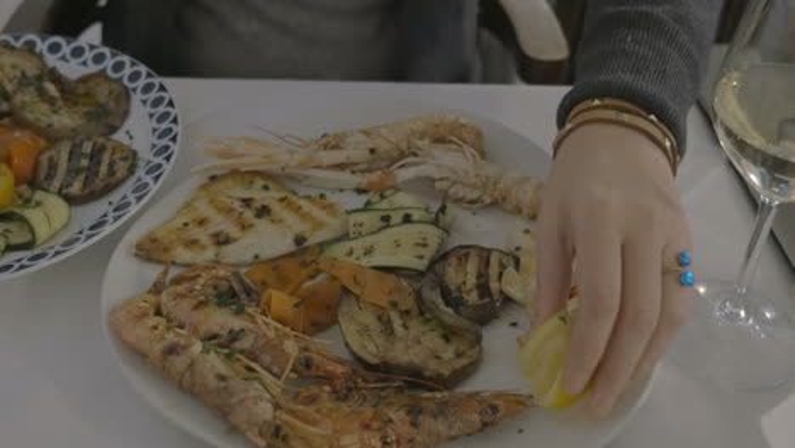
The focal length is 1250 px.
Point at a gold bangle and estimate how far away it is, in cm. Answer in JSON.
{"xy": [625, 123], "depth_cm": 68.1}
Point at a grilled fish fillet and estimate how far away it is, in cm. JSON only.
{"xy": [242, 223], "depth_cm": 77.8}
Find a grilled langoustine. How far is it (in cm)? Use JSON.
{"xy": [389, 162], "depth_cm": 84.1}
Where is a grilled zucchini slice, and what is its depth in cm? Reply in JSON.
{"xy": [391, 246], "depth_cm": 75.6}
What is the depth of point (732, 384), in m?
0.711
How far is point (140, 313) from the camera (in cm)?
70.1
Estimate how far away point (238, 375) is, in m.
0.671
